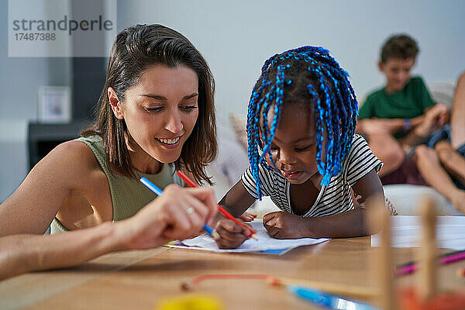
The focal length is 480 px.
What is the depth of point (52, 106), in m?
3.158
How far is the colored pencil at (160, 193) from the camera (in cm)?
84.6
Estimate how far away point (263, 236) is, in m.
0.875
